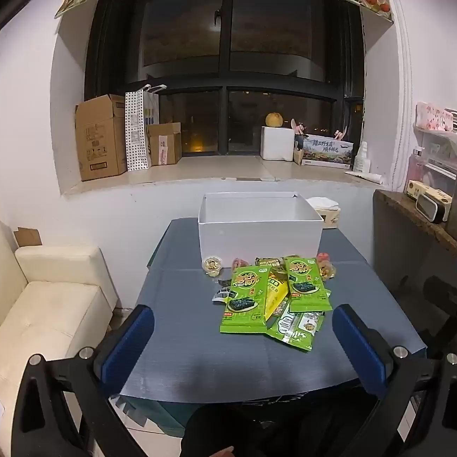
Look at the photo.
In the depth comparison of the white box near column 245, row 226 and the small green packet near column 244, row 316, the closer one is the small green packet.
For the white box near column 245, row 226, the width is 0.28 metres.
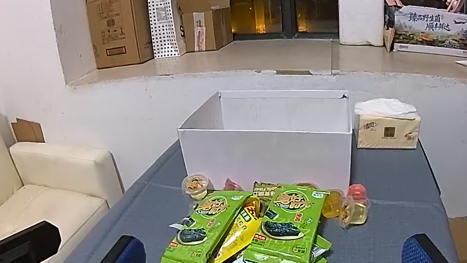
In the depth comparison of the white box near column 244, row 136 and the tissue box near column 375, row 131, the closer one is the white box.
